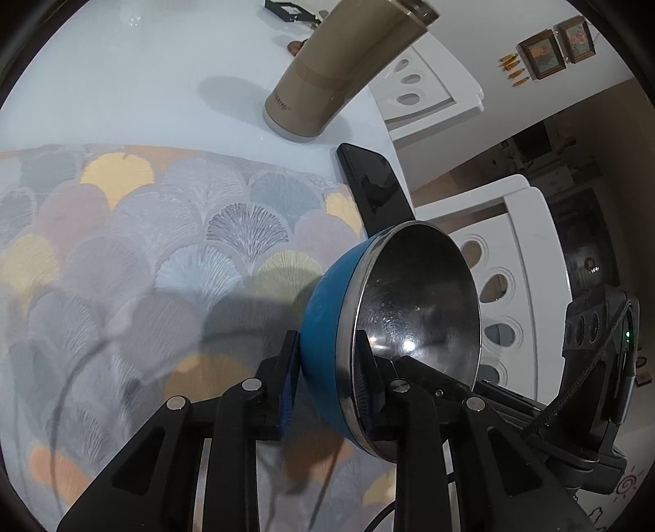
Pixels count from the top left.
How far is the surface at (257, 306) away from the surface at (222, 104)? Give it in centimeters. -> That's roughly 19.9 centimeters.
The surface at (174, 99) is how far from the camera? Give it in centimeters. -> 16.3 centimeters or so.
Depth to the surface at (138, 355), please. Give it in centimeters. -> The camera is 10.7 centimeters from the surface at (138, 355).
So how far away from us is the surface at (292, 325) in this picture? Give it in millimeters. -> It's roughly 167 millimeters from the lens.
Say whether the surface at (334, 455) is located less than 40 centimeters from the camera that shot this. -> Yes.
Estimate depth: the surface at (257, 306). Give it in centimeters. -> It's roughly 15.6 centimeters from the lens.
